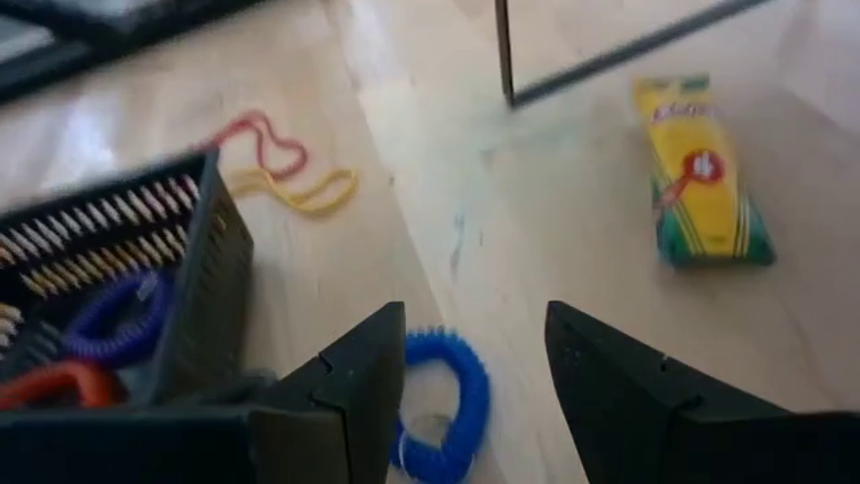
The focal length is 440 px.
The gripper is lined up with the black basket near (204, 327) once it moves 8.9 cm to the left and 2.3 cm down.
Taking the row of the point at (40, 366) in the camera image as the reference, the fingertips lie above it.
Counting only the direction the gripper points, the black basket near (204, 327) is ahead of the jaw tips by 3.3 cm.
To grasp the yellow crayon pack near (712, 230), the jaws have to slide right.
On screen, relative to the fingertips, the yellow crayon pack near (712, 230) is higher.
